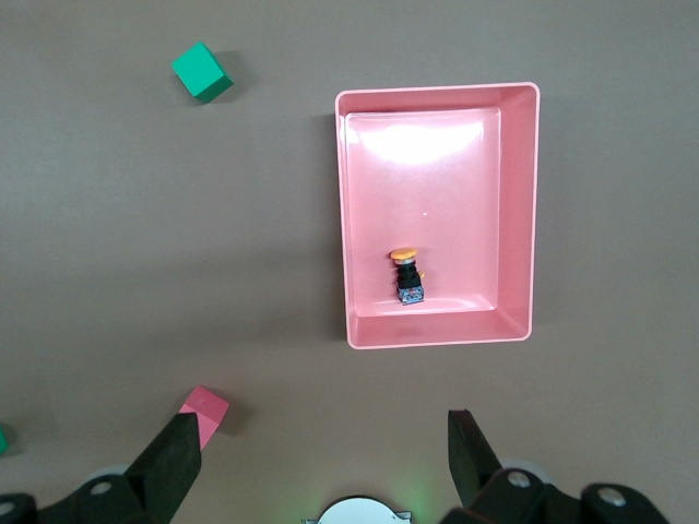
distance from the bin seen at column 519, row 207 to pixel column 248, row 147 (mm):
379
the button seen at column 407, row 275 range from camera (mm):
604
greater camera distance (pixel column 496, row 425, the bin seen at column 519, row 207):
pixel column 496, row 425
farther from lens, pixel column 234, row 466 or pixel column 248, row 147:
pixel column 234, row 466
